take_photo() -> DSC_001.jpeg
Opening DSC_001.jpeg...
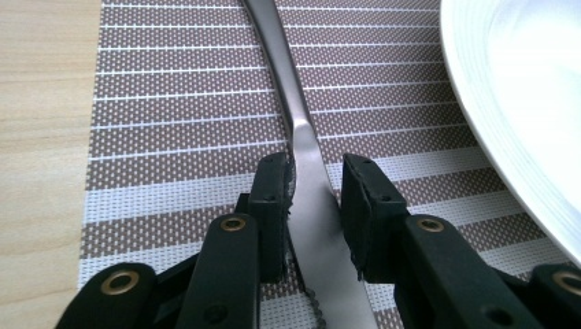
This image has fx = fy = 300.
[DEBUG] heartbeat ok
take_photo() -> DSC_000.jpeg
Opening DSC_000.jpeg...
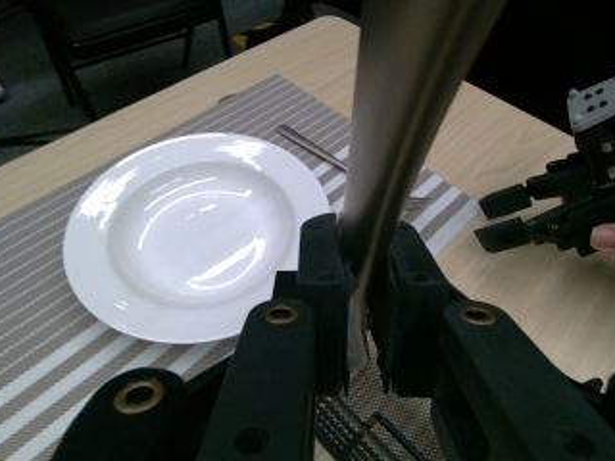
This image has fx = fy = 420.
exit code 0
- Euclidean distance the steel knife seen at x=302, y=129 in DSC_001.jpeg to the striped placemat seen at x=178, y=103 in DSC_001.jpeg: 5.3 centimetres
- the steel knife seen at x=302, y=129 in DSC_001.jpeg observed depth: 10.8 centimetres
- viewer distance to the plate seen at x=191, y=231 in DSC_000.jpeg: 37.0 centimetres
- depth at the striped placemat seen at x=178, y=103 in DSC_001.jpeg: 12.1 centimetres
